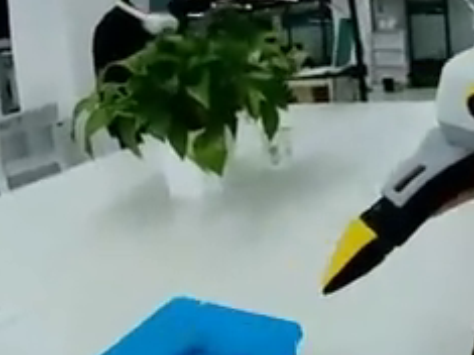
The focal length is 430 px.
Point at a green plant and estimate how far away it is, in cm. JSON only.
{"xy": [194, 79], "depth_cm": 63.0}
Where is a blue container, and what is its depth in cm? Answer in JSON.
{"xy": [194, 341], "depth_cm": 35.0}
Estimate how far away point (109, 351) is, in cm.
28.2
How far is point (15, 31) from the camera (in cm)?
322.0
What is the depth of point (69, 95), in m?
3.03
